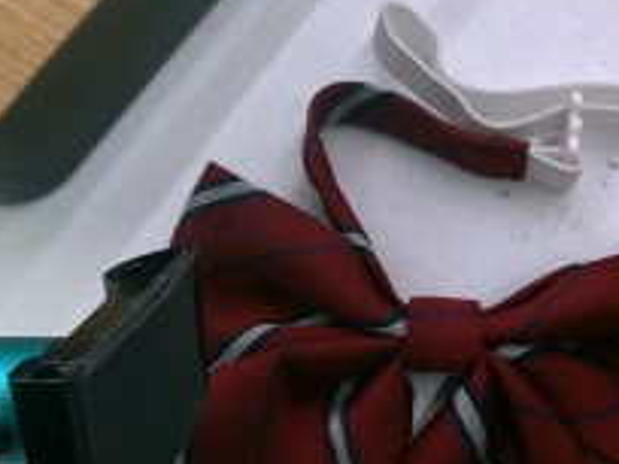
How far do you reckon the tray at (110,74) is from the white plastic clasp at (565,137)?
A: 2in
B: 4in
B
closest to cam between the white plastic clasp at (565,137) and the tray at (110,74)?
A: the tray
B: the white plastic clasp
B
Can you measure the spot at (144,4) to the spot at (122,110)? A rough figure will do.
1in
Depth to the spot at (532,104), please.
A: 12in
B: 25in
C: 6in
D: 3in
C
